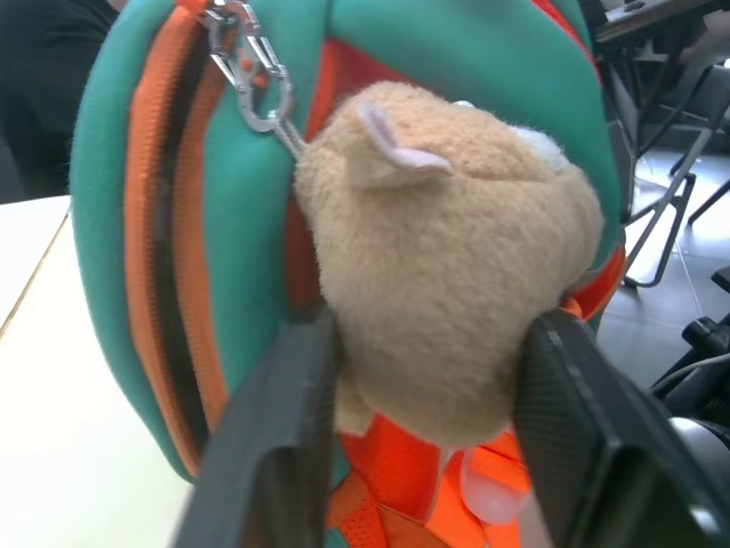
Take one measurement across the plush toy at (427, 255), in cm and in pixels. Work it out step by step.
Physical size ≈ 7.3 cm
Endpoints: (355, 434), (485, 112)
Size in pixels = sqrt((485 - 355)^2 + (434 - 112)^2) = 347 px
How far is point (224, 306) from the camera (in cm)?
9.7
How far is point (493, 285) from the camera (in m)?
0.077
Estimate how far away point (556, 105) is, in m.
0.111
